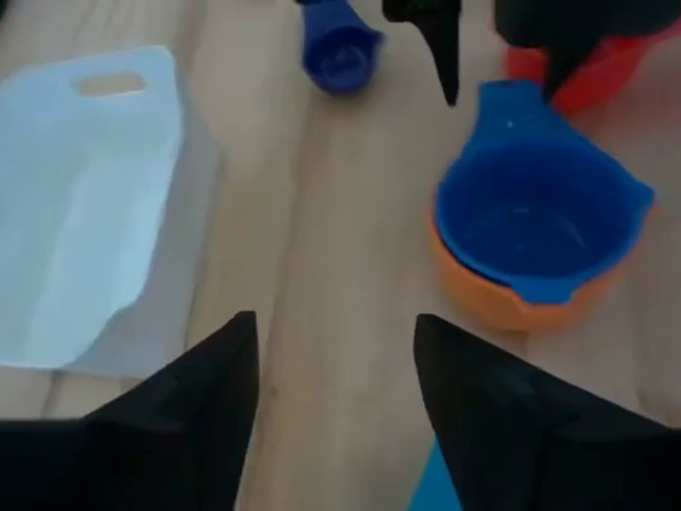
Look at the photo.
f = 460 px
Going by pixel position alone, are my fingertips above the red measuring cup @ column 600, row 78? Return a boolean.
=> false
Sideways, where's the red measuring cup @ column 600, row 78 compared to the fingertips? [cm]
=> right 14.9 centimeters
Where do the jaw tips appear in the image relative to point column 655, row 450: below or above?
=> above
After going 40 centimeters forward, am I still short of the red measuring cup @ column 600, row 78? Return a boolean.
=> false
